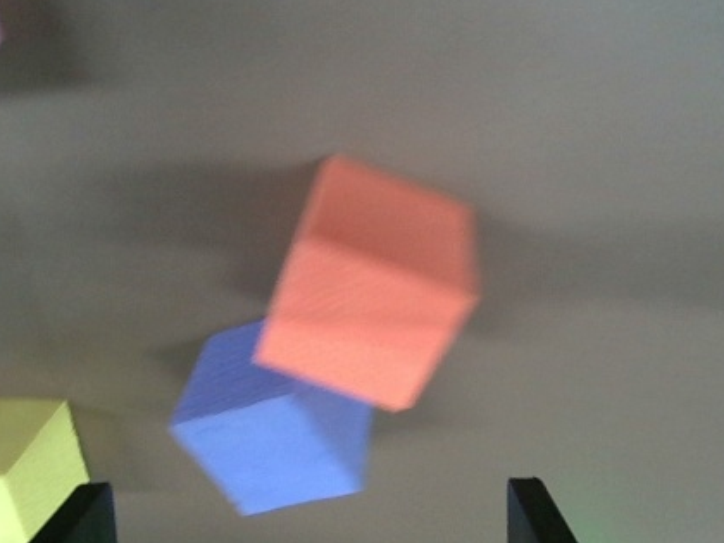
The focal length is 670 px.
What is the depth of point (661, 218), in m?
0.26
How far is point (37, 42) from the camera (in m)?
0.25
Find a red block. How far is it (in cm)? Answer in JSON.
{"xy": [374, 295], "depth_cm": 22.3}
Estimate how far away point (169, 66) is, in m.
0.25
